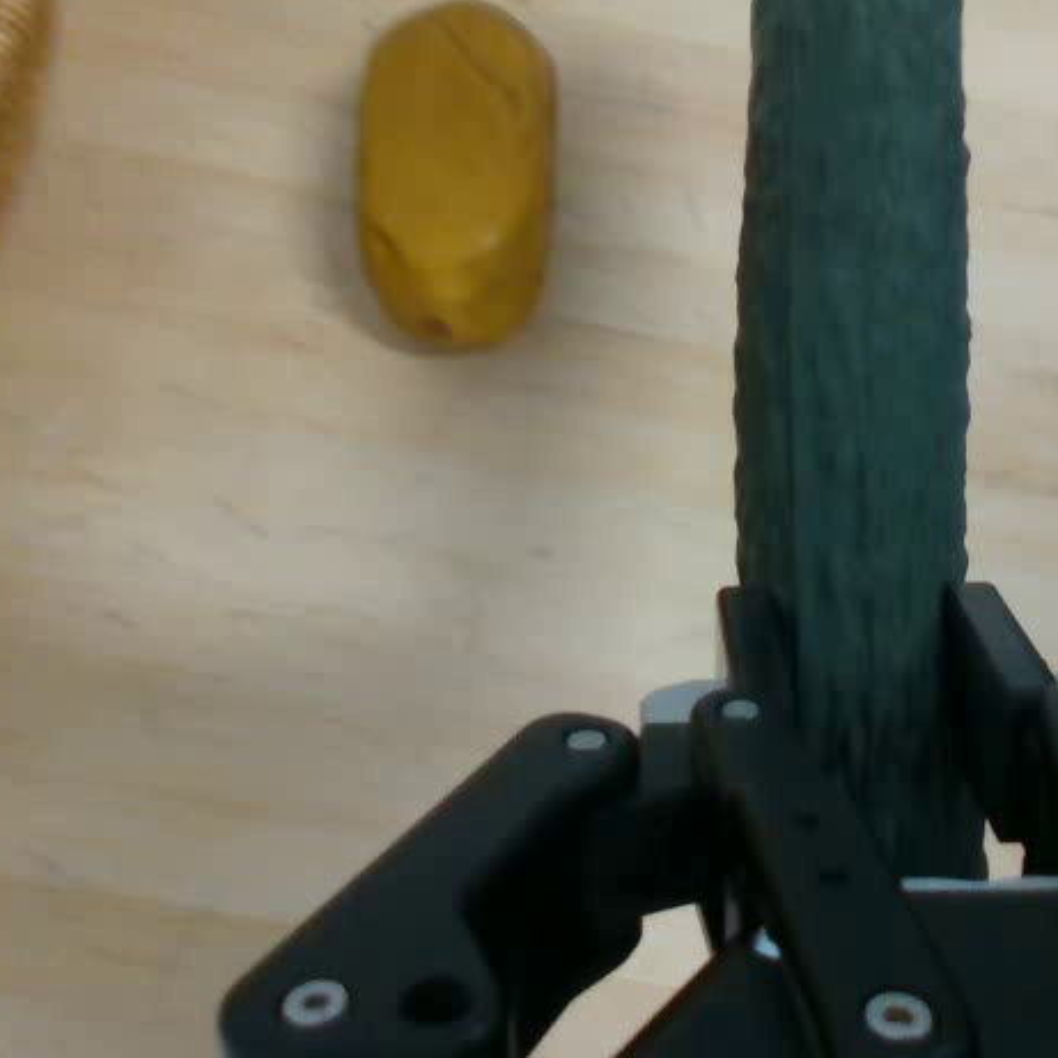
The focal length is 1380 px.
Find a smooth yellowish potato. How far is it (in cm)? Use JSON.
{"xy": [455, 173], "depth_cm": 33.9}
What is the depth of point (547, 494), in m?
0.371
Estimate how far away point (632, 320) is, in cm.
38.9
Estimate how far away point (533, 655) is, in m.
0.359
